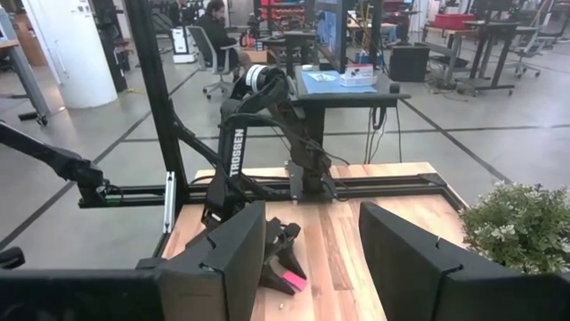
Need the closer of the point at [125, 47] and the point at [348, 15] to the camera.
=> Should be the point at [348, 15].
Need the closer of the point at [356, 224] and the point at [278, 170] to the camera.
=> Should be the point at [356, 224].
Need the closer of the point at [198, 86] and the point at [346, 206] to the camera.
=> Should be the point at [346, 206].
